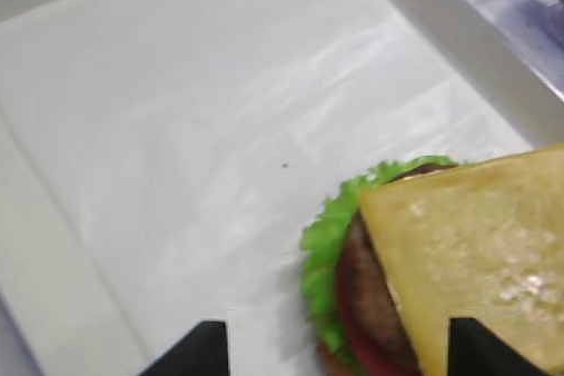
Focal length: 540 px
Along the tool axis, the dark brown rough meat patty located at (x=370, y=292) sits beyond the tool tip by 3 inches.
With the gripper as reference, the flat red tomato slice located at (x=367, y=352) sits to the right.
